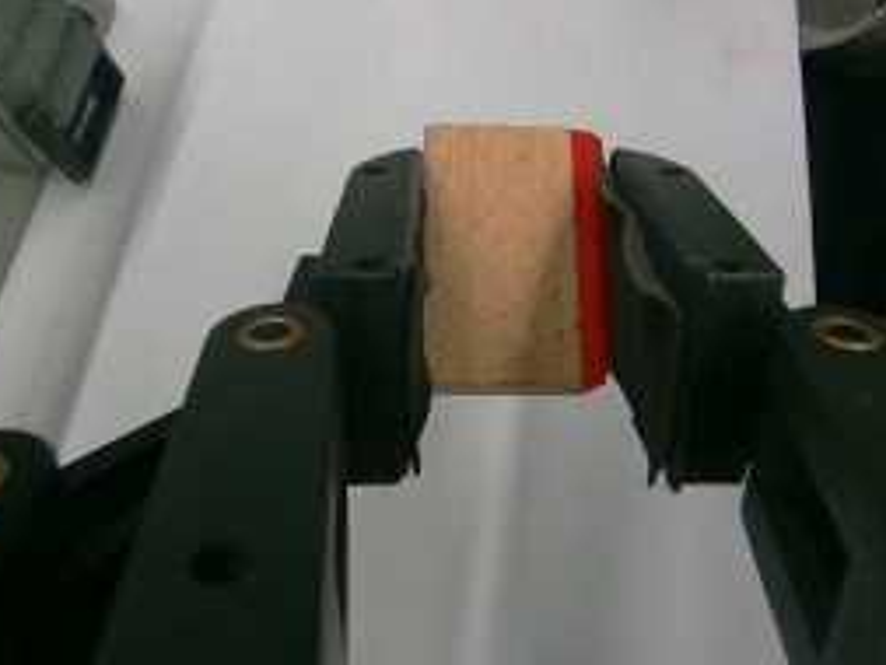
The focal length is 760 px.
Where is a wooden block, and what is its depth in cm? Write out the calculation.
Location: (513, 229)
Edge pixels: (516, 127), (516, 390)
Size in the image = 390 − 127 = 263 px
Physical size ≈ 3.3 cm
Distance from the camera = focal length × physical size / size in the image = 760 × 3.3 / 263 = 9.5 cm
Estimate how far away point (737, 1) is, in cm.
20.2
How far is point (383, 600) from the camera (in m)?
0.137
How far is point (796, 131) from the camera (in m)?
0.187
